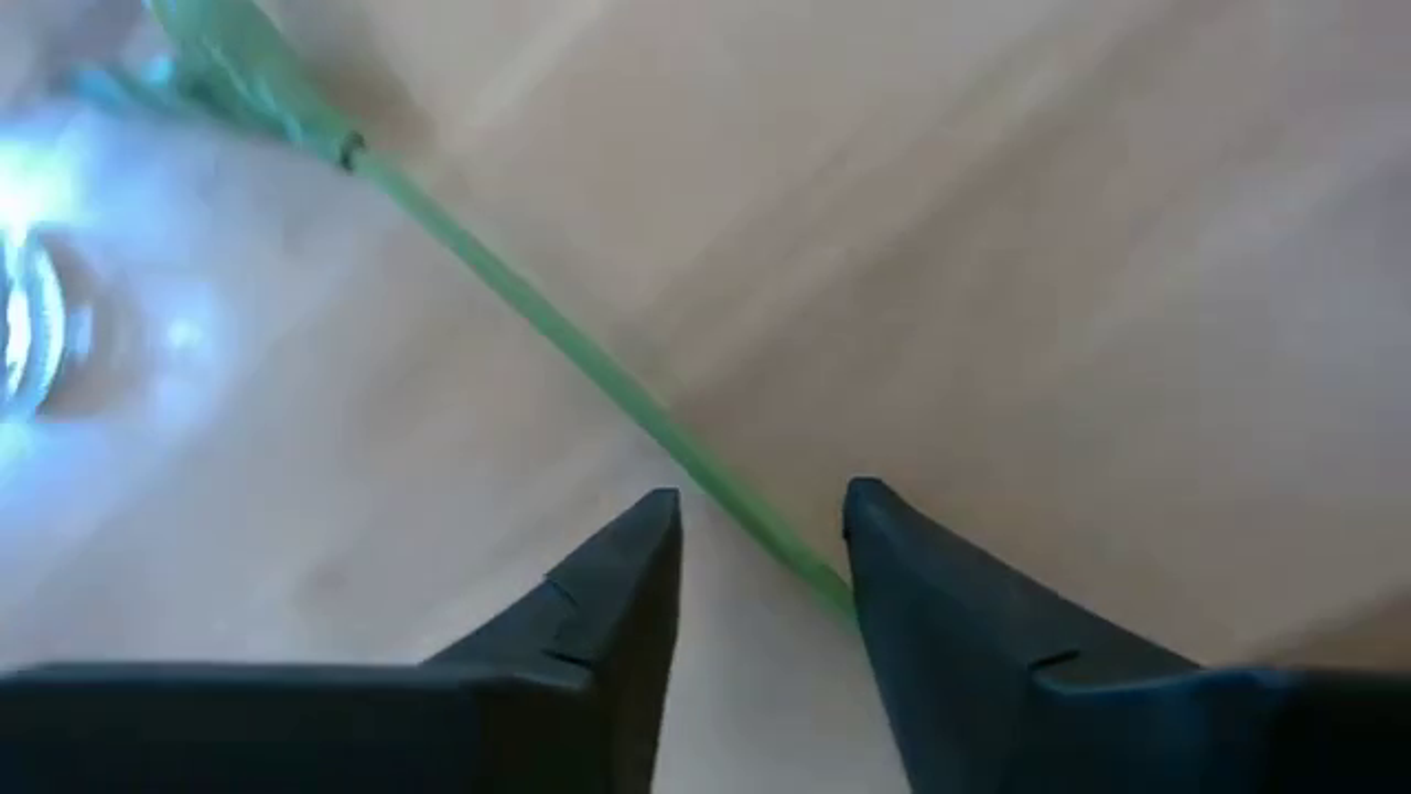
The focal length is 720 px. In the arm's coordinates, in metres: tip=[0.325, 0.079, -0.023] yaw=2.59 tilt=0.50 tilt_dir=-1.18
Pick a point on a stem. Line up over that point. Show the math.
Stem: pixel (770, 534)
Spot straight below the gripper: (776, 528)
Error right in the image ≈ 0.004 m
Error up in the image ≈ 0.003 m
Image right, in the arm's axes = (cos(yaw), sin(yaw)) = (cos(2.59), sin(2.59)) = (-0.852, 0.524)
Image up, in the arm's axes = (-sin(yaw), cos(yaw)) = (-0.524, -0.852)
Move = error right × image right + error up × image up = 0.004 × (-0.852, 0.524) + 0.003 × (-0.524, -0.852) = (-0.005, 0.000) m
Target = tip + move = (0.325, 0.079) + (-0.005, 0.000) = (0.320, 0.079) m
Length of the move = √((-0.005)² + 0.000²) = 0.005 m
Lined up before moving (within 0.02 m)? 0.005 < 0.02, so yes
